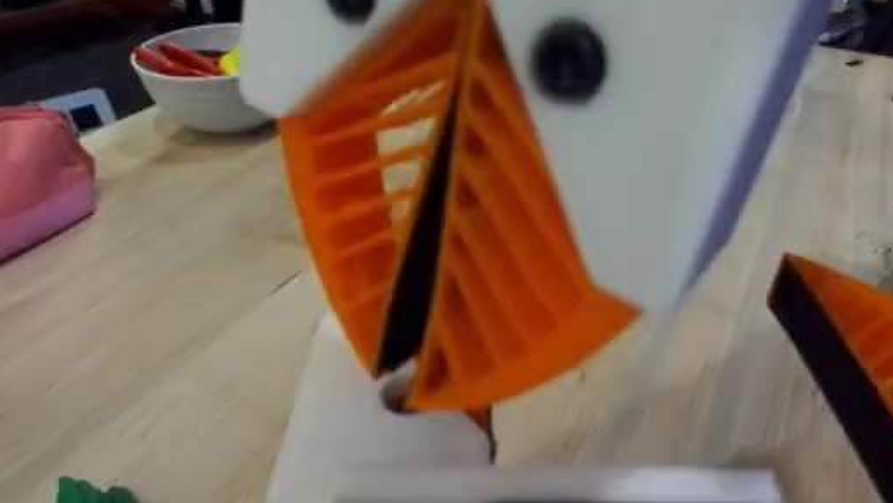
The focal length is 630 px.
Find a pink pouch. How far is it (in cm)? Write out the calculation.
Position in the image: (2, 184)
Edge pixels: (15, 106), (15, 254)
Size in pixels = 254 - 106 = 148 px
Real size ≈ 11.2 cm
Depth = focal length * real size / size in pixels = 630 * 11.2 / 148 = 47.7 cm
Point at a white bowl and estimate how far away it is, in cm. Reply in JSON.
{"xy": [203, 84], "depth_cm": 54.4}
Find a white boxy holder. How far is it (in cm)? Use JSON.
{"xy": [349, 444], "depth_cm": 11.6}
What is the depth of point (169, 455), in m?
0.33
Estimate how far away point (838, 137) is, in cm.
63.9
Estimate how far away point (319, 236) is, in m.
0.14
